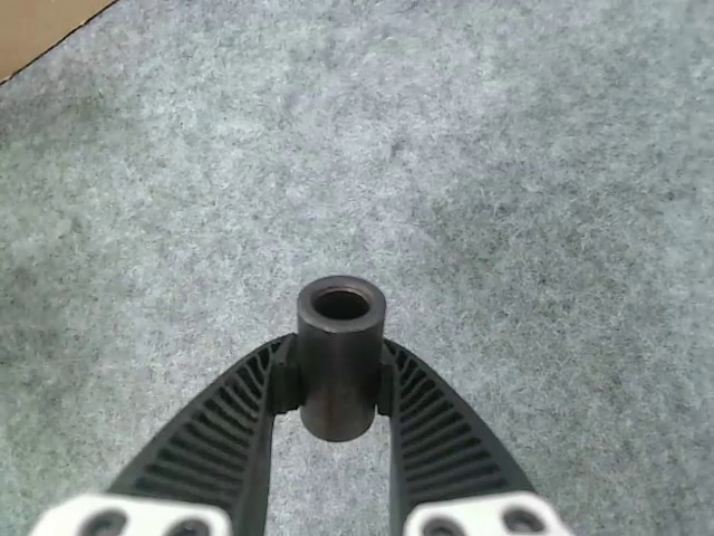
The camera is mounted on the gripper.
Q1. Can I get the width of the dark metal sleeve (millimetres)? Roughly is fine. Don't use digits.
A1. twenty millimetres

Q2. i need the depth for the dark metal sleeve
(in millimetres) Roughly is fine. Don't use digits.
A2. one hundred eleven millimetres

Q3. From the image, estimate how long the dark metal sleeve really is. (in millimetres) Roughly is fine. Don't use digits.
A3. forty-three millimetres

